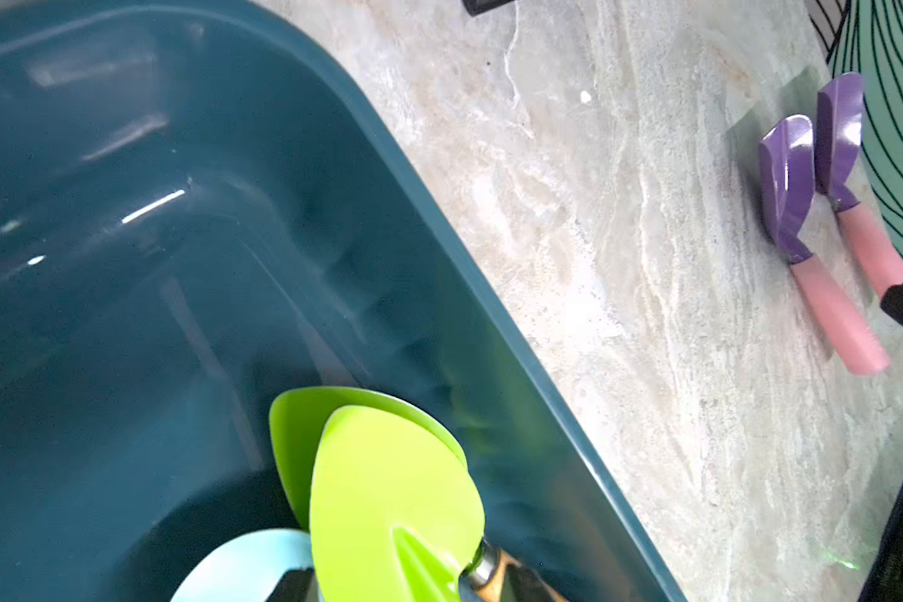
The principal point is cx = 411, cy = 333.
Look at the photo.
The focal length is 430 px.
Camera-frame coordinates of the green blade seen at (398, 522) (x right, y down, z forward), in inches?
-0.1, 2.4, 6.1

